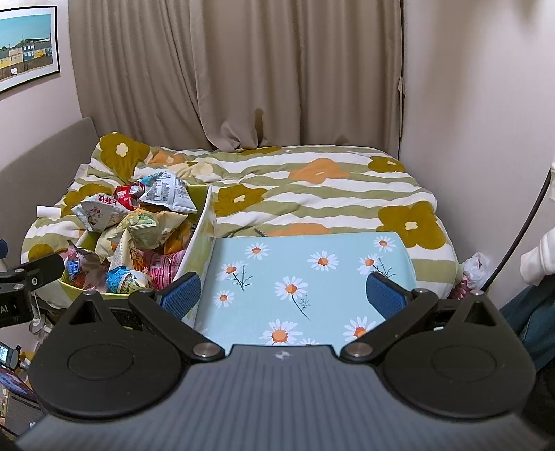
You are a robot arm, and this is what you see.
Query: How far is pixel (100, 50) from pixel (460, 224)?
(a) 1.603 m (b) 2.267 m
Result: b
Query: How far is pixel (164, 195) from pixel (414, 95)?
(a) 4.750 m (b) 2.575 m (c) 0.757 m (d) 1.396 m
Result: d
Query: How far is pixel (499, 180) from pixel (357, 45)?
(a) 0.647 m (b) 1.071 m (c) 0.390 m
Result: b
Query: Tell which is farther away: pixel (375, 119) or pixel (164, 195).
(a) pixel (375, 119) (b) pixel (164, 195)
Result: a
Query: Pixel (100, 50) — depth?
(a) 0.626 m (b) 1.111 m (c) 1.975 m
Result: b
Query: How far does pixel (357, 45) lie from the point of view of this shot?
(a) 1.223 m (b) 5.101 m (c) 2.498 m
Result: a
